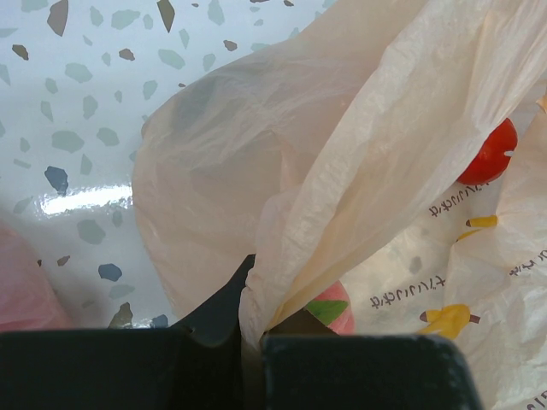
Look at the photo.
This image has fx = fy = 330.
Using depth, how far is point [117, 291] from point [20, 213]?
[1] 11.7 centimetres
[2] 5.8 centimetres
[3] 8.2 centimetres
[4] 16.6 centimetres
[3]
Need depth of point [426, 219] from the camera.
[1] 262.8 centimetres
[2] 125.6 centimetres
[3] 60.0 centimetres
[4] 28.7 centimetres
[4]
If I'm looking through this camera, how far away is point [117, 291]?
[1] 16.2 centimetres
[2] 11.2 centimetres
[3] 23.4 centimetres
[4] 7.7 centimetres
[3]
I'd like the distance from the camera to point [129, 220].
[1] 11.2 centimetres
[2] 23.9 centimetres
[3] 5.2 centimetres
[2]
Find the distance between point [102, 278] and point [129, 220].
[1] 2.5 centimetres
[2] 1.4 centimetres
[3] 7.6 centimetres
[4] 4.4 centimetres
[4]
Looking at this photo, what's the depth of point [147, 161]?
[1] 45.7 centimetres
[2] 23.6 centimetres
[2]
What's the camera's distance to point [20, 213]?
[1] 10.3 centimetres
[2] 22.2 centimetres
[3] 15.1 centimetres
[2]
